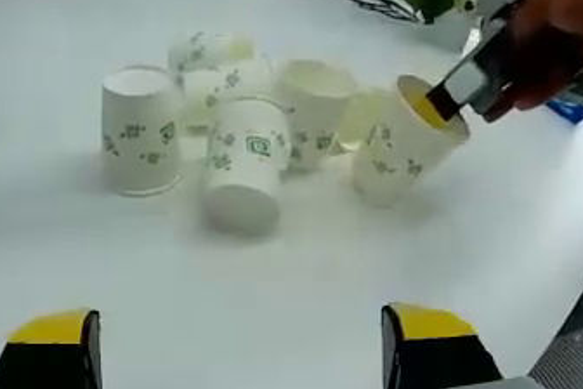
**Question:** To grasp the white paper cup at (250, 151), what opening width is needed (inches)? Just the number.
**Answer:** 2.0

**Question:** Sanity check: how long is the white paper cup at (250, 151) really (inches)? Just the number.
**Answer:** 4.0

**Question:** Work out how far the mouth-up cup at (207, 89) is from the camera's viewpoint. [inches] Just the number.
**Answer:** 13.1

